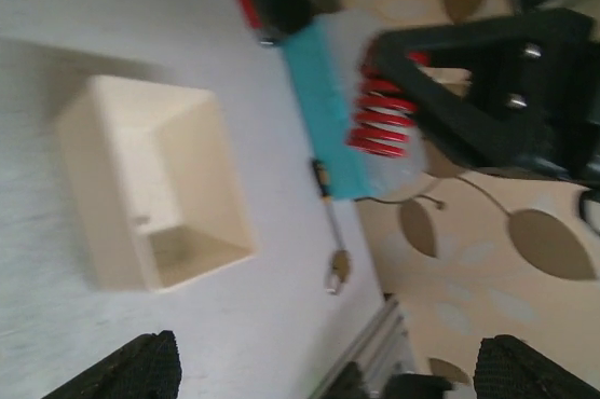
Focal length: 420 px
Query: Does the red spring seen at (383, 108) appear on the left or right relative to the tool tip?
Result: Measured against the claw, the red spring seen at (383, 108) lies right.
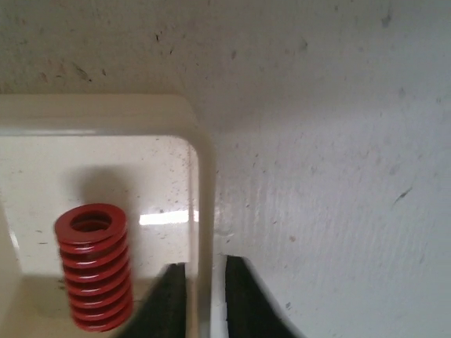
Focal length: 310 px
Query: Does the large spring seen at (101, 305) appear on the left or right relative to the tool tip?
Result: Measured against the claw, the large spring seen at (101, 305) lies left.
